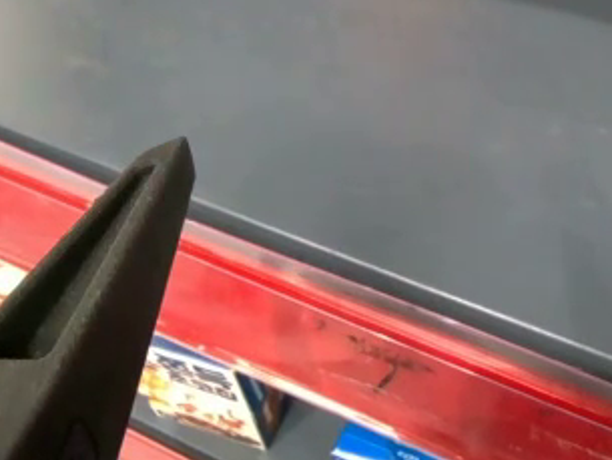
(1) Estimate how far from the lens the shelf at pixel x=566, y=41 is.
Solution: approximately 0.23 metres
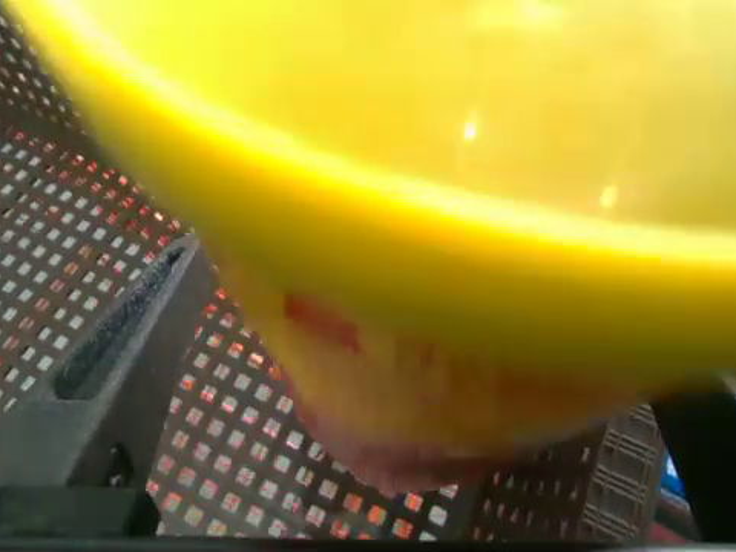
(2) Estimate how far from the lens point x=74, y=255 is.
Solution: approximately 0.27 metres
